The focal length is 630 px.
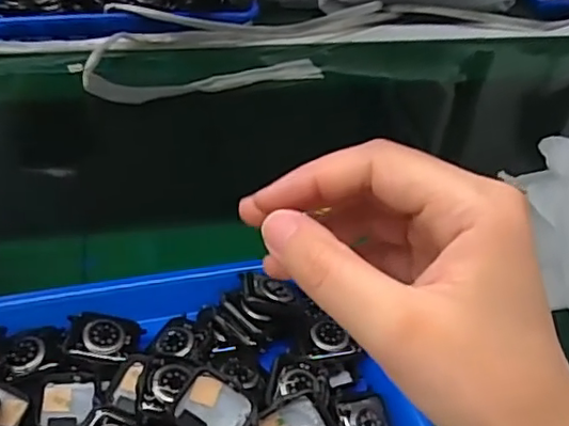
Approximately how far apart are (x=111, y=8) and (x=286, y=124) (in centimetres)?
124.6

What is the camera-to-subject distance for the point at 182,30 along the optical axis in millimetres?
726

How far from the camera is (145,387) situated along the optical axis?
0.345 meters

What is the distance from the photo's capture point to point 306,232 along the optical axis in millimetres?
198

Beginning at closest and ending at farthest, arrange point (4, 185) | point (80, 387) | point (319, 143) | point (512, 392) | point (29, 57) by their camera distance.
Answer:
point (512, 392), point (80, 387), point (29, 57), point (4, 185), point (319, 143)

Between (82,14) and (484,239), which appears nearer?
(484,239)

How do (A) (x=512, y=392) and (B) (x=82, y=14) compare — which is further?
(B) (x=82, y=14)

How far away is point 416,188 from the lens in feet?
0.631

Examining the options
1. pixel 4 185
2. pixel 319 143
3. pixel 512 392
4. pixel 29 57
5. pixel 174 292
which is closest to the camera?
pixel 512 392

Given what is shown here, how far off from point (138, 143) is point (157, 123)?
52 mm

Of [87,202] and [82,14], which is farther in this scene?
[87,202]

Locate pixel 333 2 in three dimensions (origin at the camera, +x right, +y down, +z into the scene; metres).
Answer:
(0.062, -0.263, 0.795)

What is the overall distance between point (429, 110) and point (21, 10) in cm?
130.3

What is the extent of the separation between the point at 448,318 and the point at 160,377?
0.214m

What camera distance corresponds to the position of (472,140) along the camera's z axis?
175.1 cm

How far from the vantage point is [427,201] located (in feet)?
0.630

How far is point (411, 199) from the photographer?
19.4 centimetres

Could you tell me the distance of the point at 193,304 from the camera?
41.7 cm

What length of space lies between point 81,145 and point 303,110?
0.940 metres

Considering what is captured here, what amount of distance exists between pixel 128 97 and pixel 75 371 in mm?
351

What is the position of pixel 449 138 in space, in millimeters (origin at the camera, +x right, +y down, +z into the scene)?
(469, -211, 1782)

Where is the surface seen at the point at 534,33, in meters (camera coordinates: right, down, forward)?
(0.327, -0.234, 0.826)

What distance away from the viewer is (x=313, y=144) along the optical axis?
6.483 feet
